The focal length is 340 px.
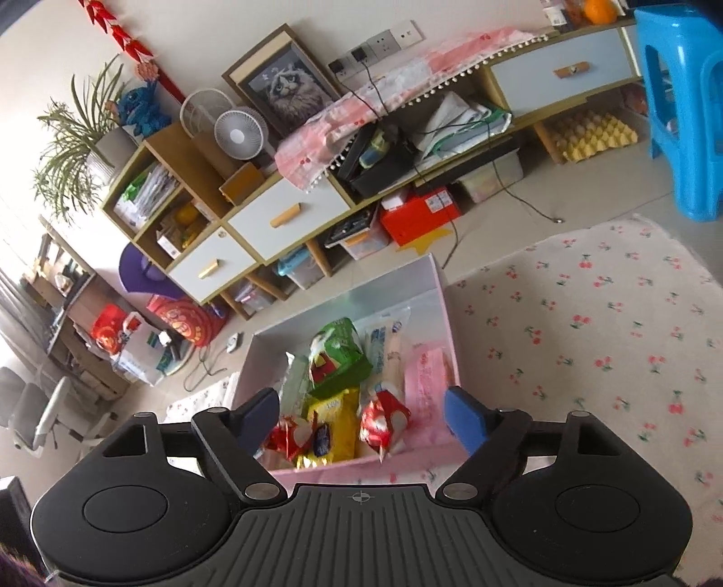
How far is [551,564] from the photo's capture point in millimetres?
34

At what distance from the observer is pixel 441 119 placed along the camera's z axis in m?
0.795

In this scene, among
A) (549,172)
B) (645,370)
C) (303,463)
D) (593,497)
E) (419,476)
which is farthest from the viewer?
(549,172)

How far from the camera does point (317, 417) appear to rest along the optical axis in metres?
0.279

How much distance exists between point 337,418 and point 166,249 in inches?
45.45

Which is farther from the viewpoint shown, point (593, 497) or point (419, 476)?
point (419, 476)

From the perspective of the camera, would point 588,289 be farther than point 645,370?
Yes

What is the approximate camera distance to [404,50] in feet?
2.738

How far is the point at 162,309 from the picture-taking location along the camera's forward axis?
1.348 meters

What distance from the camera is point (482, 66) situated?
64.7cm

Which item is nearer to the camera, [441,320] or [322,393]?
[322,393]

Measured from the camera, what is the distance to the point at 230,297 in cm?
128.6

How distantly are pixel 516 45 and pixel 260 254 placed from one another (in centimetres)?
101.0

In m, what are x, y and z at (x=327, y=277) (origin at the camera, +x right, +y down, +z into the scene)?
(-0.123, -0.123, 1.199)

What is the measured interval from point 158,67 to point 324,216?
89.1 centimetres

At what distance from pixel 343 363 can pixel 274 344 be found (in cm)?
17.5

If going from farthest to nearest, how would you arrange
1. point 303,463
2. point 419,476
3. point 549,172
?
point 549,172 > point 303,463 > point 419,476

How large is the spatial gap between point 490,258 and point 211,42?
3.755ft

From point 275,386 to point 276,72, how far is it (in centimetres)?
101.3

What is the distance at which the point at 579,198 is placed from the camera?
0.721 metres

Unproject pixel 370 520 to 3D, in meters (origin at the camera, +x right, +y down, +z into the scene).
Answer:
(0.001, 0.036, 0.050)

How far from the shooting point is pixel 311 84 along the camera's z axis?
910 millimetres

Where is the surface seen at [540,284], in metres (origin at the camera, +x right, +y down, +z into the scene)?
(0.161, -0.025, 0.276)
